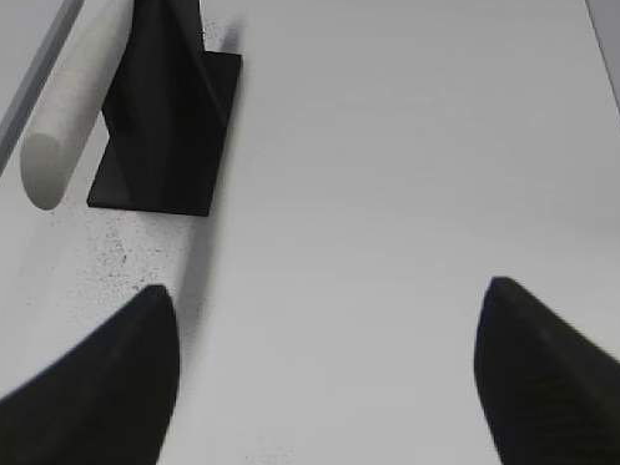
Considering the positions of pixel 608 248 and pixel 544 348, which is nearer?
pixel 544 348

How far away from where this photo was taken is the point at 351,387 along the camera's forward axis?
0.351m

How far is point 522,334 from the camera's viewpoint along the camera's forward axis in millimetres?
100

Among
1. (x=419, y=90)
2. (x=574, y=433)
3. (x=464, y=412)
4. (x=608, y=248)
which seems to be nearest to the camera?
(x=574, y=433)

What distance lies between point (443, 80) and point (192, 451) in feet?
1.094

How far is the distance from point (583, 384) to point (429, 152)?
0.378 m

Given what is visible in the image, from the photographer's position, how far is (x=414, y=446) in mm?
335

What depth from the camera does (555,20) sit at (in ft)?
1.774

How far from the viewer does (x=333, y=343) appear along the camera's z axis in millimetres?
364

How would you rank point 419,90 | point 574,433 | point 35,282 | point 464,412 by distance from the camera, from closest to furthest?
point 574,433
point 464,412
point 35,282
point 419,90

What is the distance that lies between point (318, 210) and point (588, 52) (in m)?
0.294

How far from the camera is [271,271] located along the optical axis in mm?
388

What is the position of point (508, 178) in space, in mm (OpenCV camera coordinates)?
(144, -39, 438)

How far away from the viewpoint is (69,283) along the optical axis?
0.378 m

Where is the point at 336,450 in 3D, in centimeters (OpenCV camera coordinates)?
(1.4, 11.6, 33.2)

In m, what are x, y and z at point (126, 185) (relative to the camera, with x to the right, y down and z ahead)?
(-0.113, -0.029, 0.383)

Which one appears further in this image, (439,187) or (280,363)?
(439,187)

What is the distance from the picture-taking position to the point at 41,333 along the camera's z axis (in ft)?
1.181

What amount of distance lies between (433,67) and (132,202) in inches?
10.40

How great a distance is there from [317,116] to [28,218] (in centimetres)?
21.0

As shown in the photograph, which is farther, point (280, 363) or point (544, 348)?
point (280, 363)

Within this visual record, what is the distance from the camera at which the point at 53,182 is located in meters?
0.249

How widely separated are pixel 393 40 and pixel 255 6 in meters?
0.124
